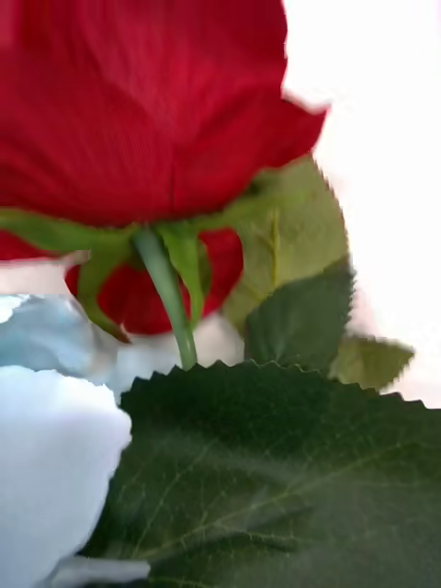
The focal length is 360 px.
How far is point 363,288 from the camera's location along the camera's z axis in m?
0.119

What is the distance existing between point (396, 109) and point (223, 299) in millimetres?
83

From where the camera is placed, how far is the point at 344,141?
0.380 feet

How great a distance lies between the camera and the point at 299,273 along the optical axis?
119mm

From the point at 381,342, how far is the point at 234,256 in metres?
0.056

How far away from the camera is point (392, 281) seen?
0.388 ft

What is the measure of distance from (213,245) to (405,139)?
0.232 ft

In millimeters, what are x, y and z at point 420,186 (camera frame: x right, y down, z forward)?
(66, -35, 116)

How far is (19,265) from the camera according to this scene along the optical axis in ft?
0.404

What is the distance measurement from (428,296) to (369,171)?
0.045 metres

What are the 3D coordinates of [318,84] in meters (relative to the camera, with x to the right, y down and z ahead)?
(0.033, -0.068, 0.115)

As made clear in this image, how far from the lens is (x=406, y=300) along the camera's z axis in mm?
119

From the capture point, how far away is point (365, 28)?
0.113 m

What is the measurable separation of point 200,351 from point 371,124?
0.093 m

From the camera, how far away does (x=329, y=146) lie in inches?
4.57

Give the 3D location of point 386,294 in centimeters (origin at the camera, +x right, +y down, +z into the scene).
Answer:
(5.6, 0.0, 11.9)

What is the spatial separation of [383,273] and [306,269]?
0.025 metres

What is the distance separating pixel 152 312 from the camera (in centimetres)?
11.8
